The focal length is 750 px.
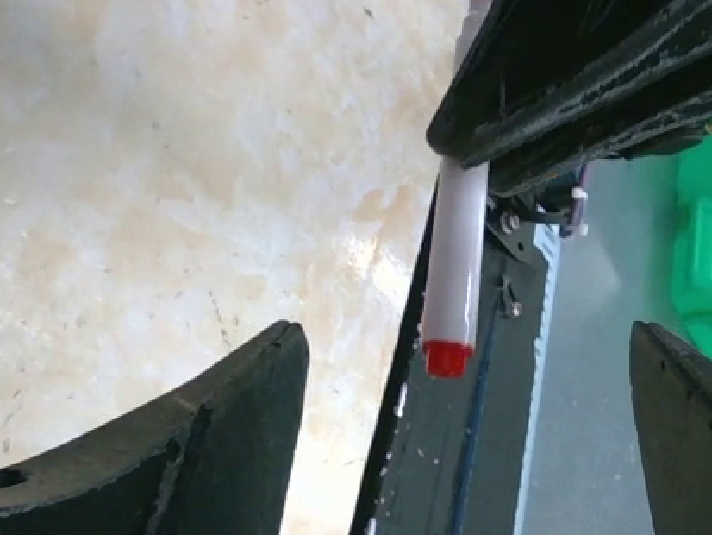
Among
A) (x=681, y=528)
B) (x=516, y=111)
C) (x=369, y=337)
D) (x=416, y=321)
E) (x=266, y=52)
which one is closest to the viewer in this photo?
(x=681, y=528)

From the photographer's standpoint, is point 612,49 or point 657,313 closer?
point 612,49

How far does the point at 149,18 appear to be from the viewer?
0.932 feet

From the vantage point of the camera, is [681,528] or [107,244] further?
[107,244]

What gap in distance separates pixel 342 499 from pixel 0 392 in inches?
5.86

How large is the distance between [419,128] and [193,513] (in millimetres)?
338

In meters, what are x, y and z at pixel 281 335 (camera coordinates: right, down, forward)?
(-0.013, 0.012, 0.138)

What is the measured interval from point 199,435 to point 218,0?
0.25 metres

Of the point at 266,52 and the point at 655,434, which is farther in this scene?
the point at 266,52

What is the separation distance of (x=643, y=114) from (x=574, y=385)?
40.8cm

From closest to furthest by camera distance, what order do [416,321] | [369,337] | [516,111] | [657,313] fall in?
[516,111] → [369,337] → [416,321] → [657,313]

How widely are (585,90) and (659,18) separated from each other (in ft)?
0.06

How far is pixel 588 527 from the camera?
487 millimetres

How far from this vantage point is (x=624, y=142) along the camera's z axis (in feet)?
0.44

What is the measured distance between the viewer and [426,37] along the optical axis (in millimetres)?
431

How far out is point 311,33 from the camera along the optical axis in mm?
353

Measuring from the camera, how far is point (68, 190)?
0.25 metres

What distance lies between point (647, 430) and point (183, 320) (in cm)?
18.6

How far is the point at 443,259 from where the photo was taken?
0.454 feet

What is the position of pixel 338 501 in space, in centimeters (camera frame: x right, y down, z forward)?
(-0.6, 9.9, 32.2)

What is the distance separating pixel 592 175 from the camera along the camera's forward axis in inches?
23.39

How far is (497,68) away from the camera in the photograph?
0.438 feet

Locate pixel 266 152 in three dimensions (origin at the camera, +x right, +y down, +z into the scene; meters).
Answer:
(-0.036, -0.048, 0.320)
